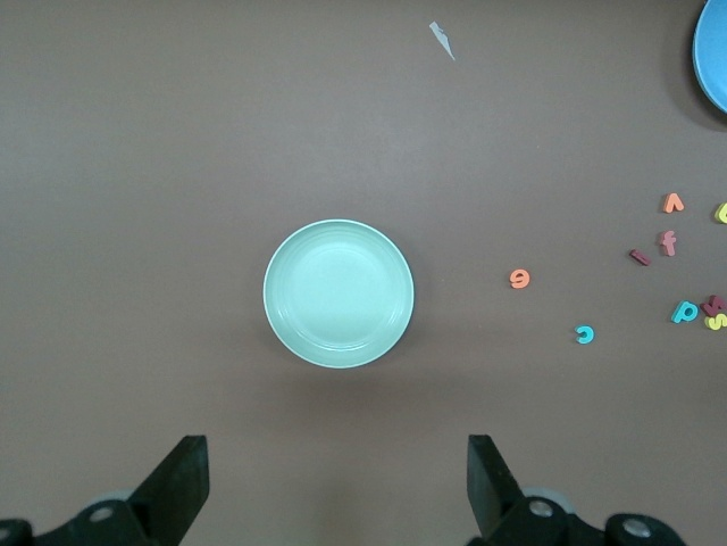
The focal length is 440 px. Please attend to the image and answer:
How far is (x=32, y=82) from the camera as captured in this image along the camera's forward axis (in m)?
0.575

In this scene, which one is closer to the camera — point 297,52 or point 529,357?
point 297,52

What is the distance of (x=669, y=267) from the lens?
58.4cm

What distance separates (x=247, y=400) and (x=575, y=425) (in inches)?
18.25

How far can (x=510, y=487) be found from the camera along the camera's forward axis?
4.55 inches

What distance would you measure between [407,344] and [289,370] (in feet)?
0.553

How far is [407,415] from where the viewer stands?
24.35 inches

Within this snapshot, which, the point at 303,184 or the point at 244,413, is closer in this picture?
the point at 303,184

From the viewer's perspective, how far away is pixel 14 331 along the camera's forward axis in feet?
2.029

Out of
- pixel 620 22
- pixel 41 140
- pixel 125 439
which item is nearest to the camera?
pixel 620 22

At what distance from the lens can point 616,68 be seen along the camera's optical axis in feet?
1.819

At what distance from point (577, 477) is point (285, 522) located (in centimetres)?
42.7

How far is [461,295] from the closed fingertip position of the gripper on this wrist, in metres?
0.455

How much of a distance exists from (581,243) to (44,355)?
2.497ft

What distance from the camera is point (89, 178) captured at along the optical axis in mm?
589

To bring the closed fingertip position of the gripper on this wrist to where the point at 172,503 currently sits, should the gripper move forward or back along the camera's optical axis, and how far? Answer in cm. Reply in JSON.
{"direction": "back", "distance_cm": 4.2}

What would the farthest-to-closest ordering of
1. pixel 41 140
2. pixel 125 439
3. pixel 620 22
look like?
pixel 125 439 > pixel 41 140 > pixel 620 22

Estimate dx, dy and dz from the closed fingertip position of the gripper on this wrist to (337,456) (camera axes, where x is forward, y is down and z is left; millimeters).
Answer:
(465, 193, 31)

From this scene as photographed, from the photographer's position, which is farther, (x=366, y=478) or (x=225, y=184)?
(x=366, y=478)

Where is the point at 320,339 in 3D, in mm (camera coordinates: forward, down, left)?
(600, 84, 63)

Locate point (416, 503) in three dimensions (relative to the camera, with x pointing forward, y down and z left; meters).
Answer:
(0.634, 0.326, -0.071)

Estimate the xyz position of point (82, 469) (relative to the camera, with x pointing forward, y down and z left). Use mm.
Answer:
(642, 281, 419)

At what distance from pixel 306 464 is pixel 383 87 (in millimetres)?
529

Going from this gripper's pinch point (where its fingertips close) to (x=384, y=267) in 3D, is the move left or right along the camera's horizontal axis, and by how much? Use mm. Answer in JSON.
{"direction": "right", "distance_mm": 34}

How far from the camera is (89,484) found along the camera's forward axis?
2.113 ft

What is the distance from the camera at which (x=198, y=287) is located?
60.4 centimetres

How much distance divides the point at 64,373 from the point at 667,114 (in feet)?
2.925
